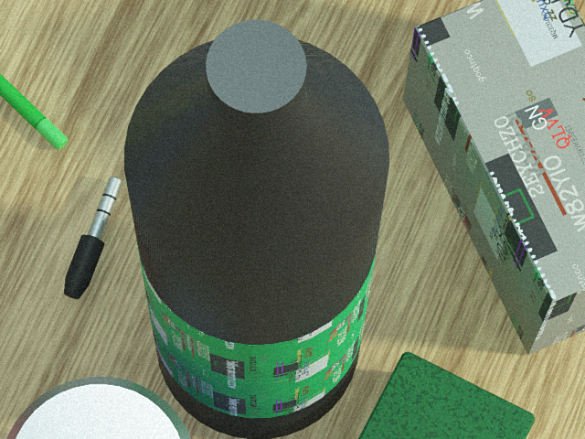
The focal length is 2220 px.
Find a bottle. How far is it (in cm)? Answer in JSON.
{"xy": [257, 226], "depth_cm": 70.2}
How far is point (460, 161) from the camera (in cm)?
92.9
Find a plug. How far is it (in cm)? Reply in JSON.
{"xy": [90, 243], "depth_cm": 95.5}
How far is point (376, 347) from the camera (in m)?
0.954
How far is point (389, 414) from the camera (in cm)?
90.7
